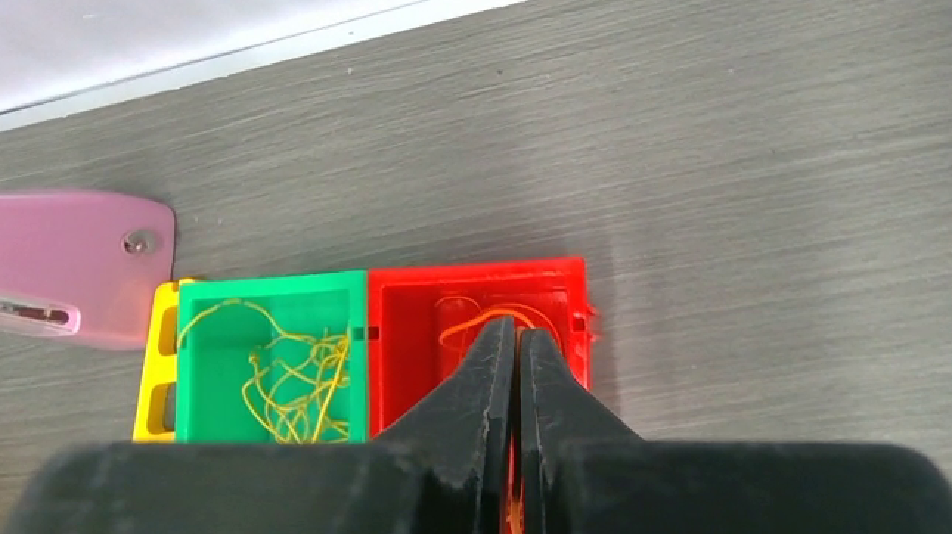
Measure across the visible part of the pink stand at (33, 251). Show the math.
Physical size ≈ 8.8 cm
Opposite edges: (24, 330), (41, 193)
Size in the image = sqrt((41 - 24)^2 + (330 - 193)^2) = 138 px
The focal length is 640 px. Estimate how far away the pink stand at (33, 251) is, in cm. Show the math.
Distance = focal length * physical size / size in the image = 640 * 8.8 / 138 = 40.8 cm
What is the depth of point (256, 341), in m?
0.412
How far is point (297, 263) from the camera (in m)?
0.450
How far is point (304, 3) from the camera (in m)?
0.452
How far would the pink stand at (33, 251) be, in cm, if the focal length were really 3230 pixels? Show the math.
Distance = focal length * physical size / size in the image = 3230 * 8.8 / 138 = 206.0 cm
